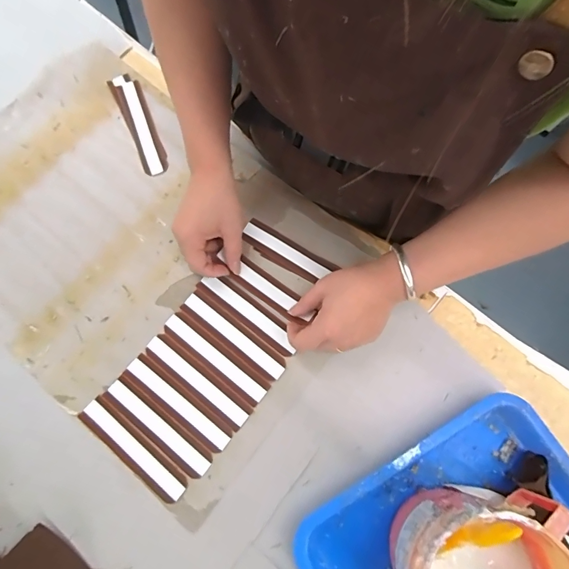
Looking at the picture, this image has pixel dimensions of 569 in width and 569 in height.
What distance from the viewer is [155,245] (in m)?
0.473

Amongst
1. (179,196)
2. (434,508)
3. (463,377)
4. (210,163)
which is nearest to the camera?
(434,508)

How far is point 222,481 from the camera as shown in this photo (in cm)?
40.3

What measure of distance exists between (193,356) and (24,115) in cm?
40.3

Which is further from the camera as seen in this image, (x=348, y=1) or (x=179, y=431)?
(x=179, y=431)

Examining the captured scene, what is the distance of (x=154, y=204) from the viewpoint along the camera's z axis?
48.8 centimetres

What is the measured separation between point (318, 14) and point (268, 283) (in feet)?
1.001

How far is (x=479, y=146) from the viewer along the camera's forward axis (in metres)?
0.214

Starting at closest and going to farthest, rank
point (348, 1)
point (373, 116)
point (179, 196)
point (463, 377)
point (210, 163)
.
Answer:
point (348, 1)
point (373, 116)
point (210, 163)
point (463, 377)
point (179, 196)

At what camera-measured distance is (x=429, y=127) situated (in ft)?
0.701

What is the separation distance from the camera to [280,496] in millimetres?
399

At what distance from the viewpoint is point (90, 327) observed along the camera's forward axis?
1.458ft

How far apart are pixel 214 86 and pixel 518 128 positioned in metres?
0.277

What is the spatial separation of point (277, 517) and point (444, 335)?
0.882ft

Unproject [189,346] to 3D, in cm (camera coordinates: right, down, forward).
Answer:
(-11.1, 7.3, 44.8)

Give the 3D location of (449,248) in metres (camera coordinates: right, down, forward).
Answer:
(0.146, -0.031, 0.338)

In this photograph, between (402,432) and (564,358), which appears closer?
(402,432)

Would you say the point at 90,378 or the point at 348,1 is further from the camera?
the point at 90,378

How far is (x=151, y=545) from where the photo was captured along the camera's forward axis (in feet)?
1.258

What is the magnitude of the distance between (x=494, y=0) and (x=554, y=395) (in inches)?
16.13

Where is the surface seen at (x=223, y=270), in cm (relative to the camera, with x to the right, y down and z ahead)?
(-7.1, -1.6, 44.5)

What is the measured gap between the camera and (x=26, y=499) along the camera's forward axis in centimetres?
40.4

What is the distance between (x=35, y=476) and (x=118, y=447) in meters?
0.090
